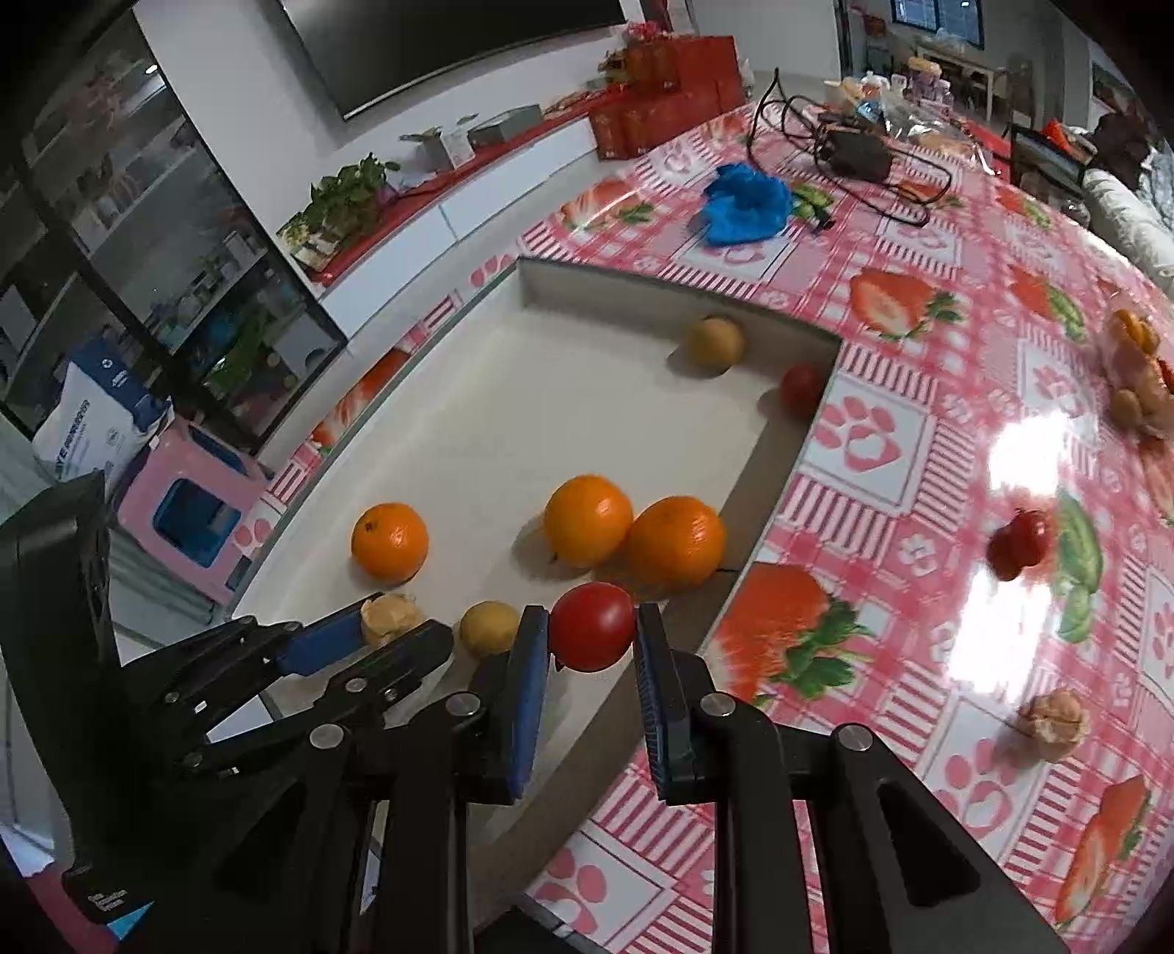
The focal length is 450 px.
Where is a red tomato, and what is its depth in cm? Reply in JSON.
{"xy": [591, 626], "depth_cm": 11.2}
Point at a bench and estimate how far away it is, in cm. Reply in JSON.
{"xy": [422, 224], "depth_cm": 128.5}
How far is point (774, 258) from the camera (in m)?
0.267
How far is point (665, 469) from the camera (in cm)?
20.3
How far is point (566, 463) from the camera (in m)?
0.217
